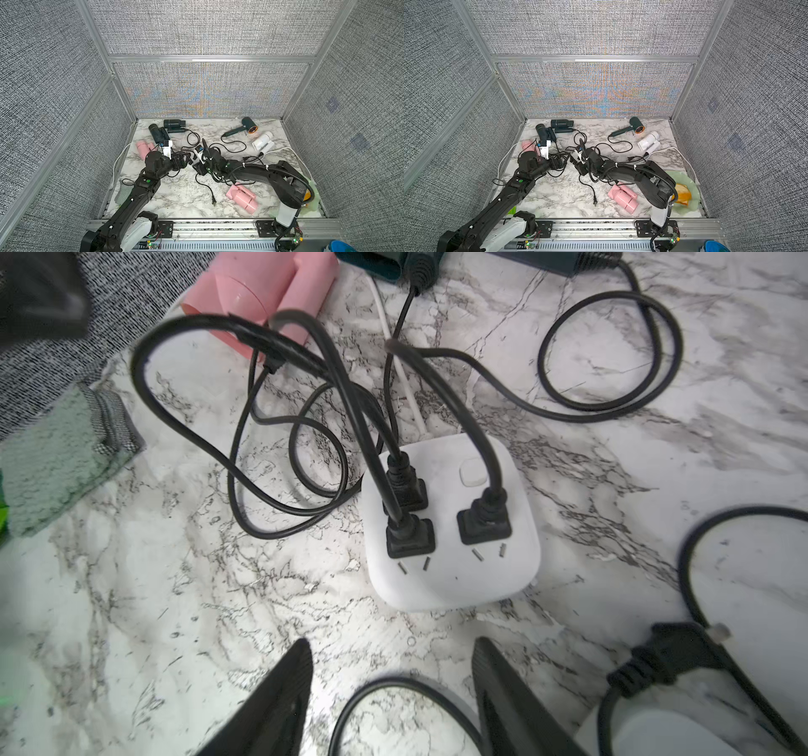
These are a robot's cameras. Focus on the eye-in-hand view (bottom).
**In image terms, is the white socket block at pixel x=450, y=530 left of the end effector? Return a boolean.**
false

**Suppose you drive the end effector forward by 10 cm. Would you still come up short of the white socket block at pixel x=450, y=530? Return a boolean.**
false

